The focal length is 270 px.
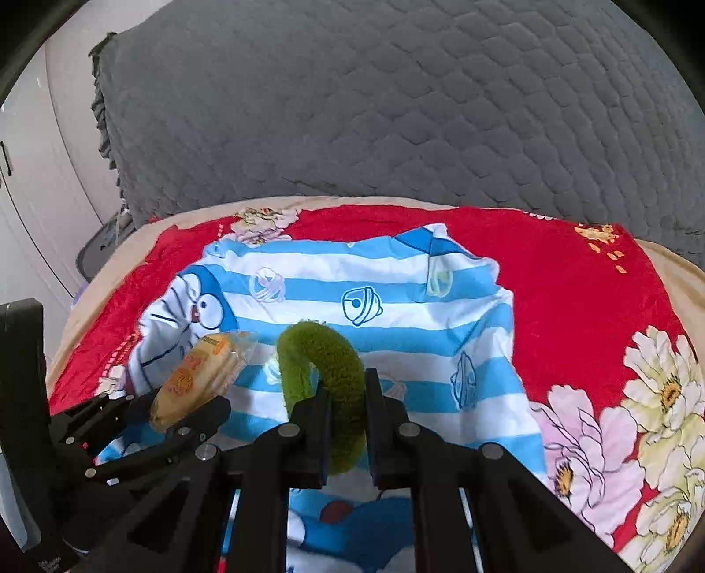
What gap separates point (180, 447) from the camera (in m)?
0.103

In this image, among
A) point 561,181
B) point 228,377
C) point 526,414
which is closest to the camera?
point 526,414

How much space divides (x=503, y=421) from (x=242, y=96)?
52.8cm

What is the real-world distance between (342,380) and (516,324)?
0.177 metres

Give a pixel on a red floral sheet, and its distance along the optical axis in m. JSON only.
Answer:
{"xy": [569, 282], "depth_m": 0.210}

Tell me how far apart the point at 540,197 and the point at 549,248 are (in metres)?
0.165

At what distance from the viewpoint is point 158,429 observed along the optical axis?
13.2cm

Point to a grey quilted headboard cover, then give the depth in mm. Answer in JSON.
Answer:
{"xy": [397, 110], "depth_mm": 311}

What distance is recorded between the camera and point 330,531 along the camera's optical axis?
12.7cm

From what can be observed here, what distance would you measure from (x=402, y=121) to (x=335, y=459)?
408 millimetres

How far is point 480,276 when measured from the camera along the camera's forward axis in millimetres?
163

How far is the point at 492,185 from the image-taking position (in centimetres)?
34.9

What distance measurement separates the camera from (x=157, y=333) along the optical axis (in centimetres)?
19.8

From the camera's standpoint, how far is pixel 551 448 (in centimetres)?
13.1

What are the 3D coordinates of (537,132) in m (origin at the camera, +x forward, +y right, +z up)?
(0.269, 0.279, 0.262)

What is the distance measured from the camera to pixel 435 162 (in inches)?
13.88

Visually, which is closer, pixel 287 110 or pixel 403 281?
pixel 403 281

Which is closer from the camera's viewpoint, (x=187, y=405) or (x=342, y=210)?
(x=187, y=405)

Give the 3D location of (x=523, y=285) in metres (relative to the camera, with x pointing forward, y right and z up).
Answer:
(0.224, 0.167, 0.021)
